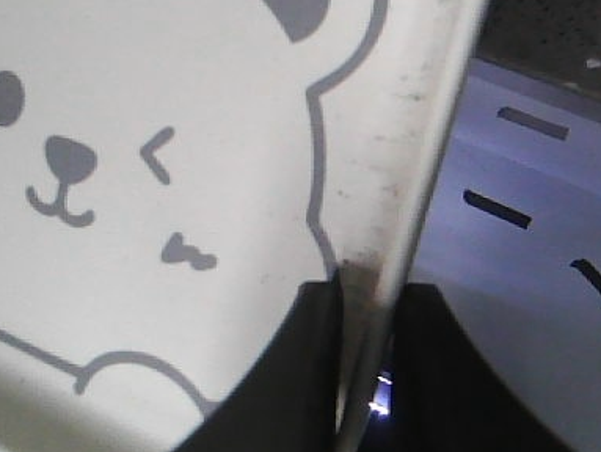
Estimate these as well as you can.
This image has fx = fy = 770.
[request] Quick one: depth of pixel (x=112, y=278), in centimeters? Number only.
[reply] 15.6
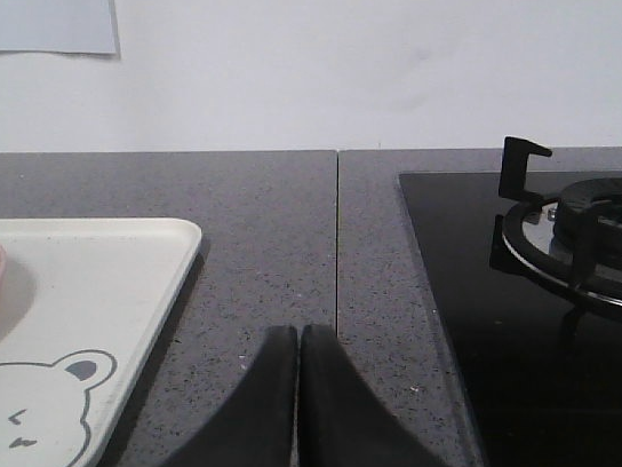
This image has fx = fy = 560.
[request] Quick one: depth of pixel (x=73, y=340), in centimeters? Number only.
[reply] 31.8
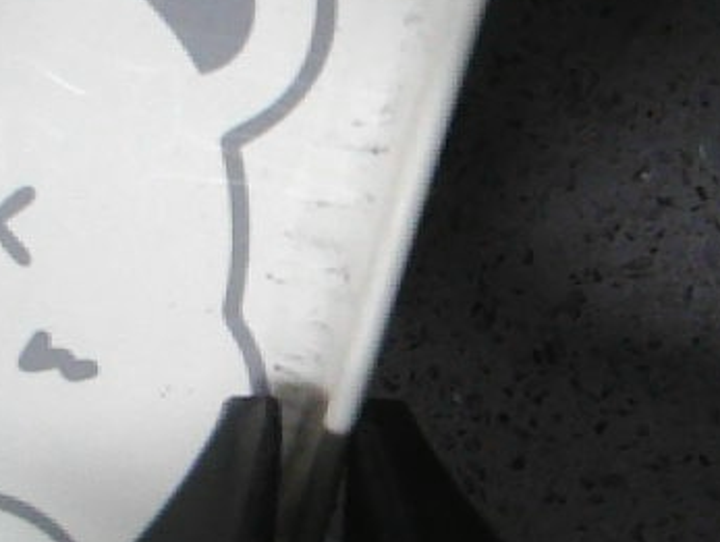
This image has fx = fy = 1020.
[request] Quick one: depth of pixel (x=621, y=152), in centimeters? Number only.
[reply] 15.3
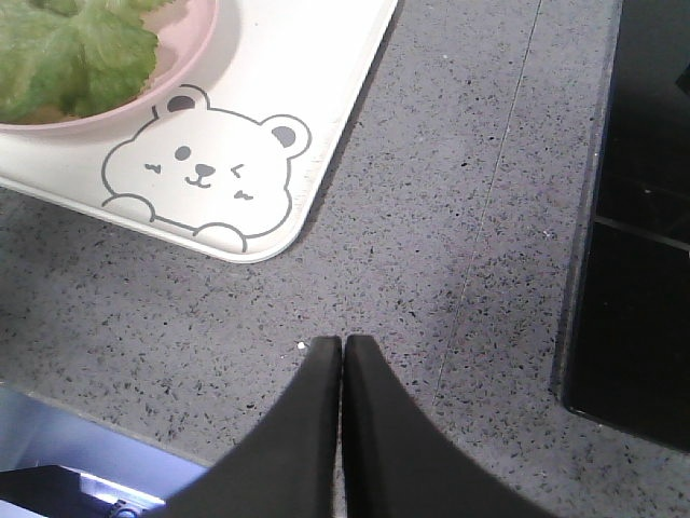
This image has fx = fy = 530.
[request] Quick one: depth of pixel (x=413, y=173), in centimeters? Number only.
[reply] 32.6
